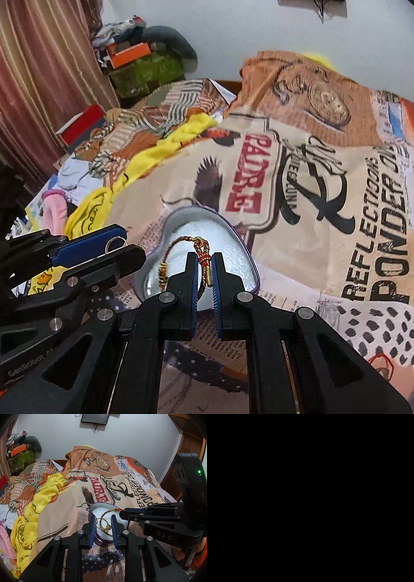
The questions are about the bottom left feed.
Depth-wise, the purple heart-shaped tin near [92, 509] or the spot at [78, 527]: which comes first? The spot at [78, 527]
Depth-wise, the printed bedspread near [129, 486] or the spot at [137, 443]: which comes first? The printed bedspread near [129, 486]
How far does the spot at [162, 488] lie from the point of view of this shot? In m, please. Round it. 1.79 m
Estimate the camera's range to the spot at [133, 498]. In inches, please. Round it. 11 in
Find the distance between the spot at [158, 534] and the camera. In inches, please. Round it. 3 in
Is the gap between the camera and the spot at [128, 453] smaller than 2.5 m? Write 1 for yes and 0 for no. 1
